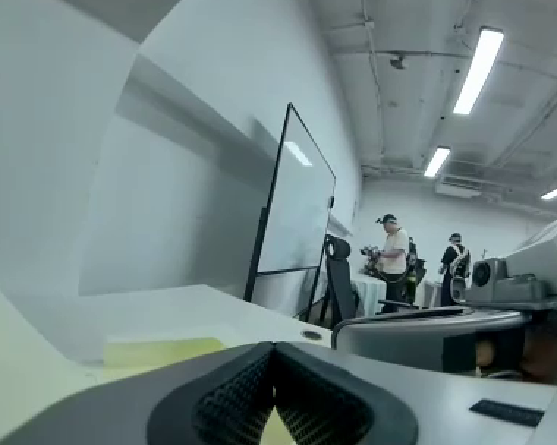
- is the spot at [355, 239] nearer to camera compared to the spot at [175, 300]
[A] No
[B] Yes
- [A] No
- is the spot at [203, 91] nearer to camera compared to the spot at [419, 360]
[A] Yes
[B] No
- [B] No
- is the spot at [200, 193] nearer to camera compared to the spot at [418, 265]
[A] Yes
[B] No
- [A] Yes
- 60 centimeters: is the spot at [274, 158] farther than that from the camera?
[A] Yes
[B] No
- [A] Yes
